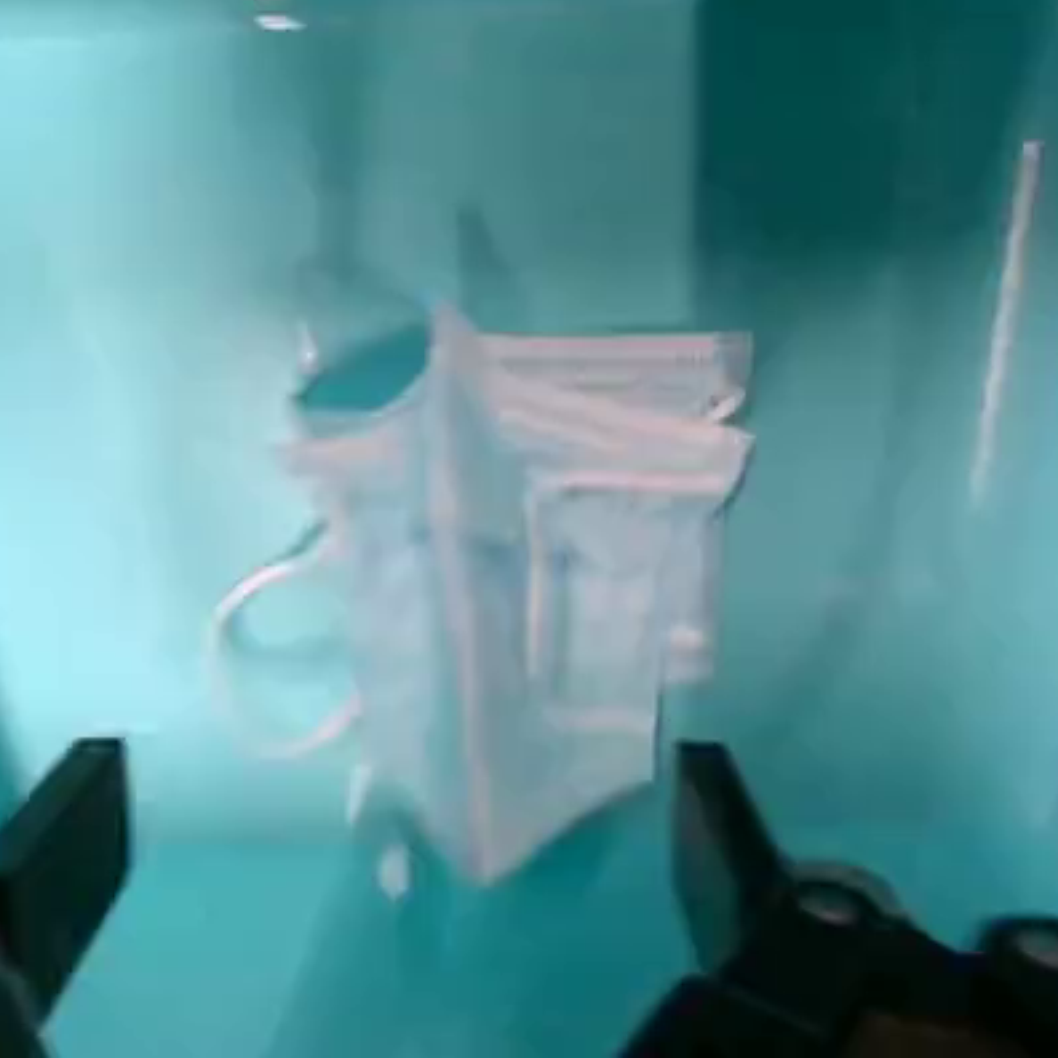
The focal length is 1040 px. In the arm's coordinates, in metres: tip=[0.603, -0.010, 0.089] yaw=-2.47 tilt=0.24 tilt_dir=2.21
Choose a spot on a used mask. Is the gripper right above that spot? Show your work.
Used mask: at (498, 575)
Spot straight below the gripper: (432, 536)
Offset right in the picture ≈ 0.015 m
Offset up in the picture ≈ -0.010 m
Picture right, in the arm's axes = (cos(yaw), sin(yaw)) = (cos(-2.47), sin(-2.47)) = (-0.783, -0.622)
Picture up, in the arm's axes = (-sin(yaw), cos(yaw)) = (0.622, -0.783)
Move = offset right × picture right + offset up × picture up = 0.015 × (-0.783, -0.622) + (-0.010) × (0.622, -0.783) = (-0.018, -0.001) m
Target = tip + move = (0.603, -0.010) + (-0.018, -0.001) = (0.585, -0.011) m
Length of the move = √((-0.018)² + (-0.001)²) = 0.018 m
Lined up (within 0.02 m)? 0.018 < 0.02, so yes
